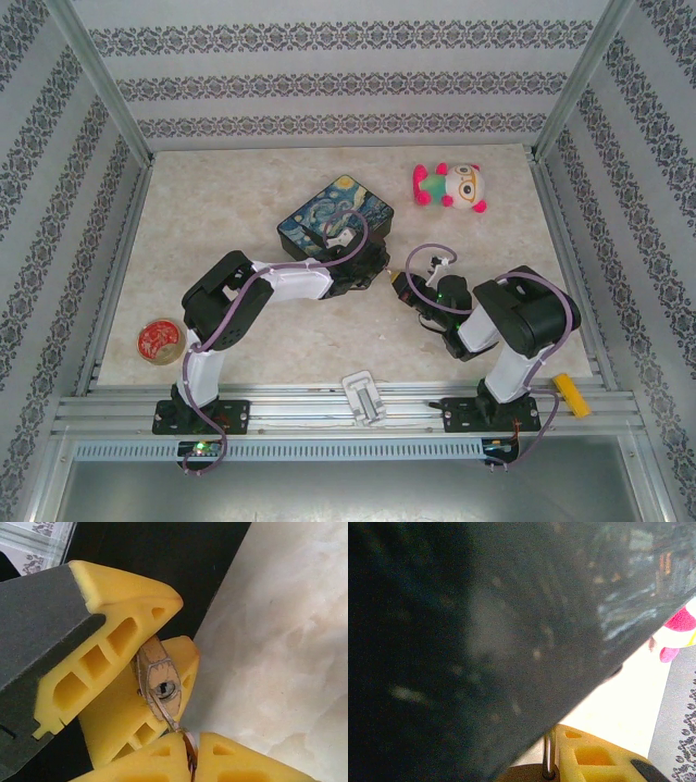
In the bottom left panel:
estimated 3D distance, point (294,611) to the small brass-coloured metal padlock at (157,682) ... 2.5in.
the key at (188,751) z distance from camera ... 3.2in.
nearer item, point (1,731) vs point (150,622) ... Point (1,731).
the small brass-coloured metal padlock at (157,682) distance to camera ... 4.6in.
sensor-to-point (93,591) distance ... 4.0in.
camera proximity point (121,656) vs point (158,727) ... Point (121,656).
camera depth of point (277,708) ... 5.2in.
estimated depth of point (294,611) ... 5.3in.
